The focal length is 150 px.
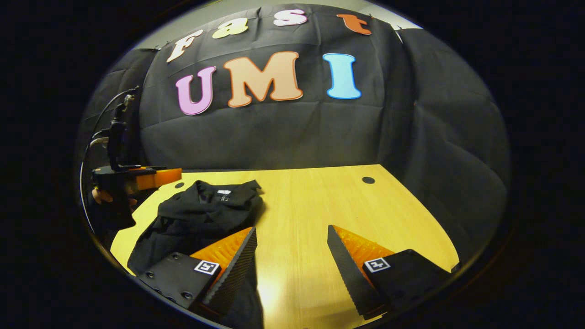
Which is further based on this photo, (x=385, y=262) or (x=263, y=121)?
(x=263, y=121)

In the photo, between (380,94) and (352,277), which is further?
(380,94)

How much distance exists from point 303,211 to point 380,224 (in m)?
0.213

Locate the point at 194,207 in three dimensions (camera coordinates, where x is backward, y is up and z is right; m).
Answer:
(-0.370, -0.095, -0.276)

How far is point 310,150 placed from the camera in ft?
2.338

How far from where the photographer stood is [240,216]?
36.0cm

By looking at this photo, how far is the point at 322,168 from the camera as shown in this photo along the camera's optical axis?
0.669m

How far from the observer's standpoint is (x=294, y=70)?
20.33 inches

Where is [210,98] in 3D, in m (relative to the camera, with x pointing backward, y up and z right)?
(-0.587, 0.465, -0.399)

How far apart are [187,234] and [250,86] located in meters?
0.709

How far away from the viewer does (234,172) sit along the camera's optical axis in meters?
0.705

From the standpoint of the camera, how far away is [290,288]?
0.643 ft

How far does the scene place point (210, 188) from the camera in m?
0.547

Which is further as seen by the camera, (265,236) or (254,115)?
(254,115)

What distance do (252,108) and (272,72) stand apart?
8.91 inches

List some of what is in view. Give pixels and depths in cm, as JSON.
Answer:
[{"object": "black garment", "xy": [201, 209], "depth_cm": 37.3}]

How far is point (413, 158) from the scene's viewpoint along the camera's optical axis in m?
0.677

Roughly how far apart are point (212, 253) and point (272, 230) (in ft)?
0.868
